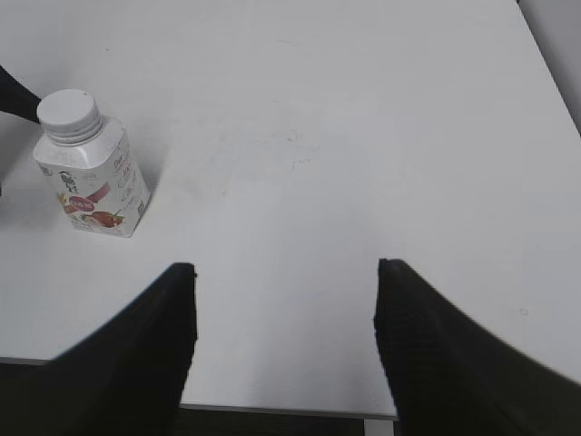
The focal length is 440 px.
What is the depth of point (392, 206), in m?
0.420
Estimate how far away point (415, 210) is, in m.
0.419
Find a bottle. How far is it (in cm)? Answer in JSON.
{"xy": [92, 177], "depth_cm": 31.8}
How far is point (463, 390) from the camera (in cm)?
6.9
